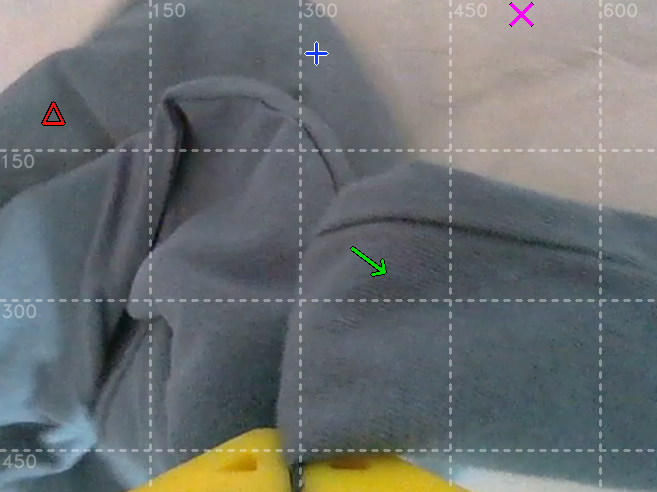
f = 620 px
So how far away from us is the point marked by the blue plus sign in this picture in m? approx. 0.226 meters
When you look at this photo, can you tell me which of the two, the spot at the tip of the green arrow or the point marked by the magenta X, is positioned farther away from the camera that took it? the point marked by the magenta X
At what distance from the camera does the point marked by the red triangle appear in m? approx. 0.253 meters
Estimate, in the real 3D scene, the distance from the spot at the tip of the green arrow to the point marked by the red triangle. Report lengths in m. approx. 0.212 meters
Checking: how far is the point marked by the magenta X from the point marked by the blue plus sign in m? approx. 0.071 meters
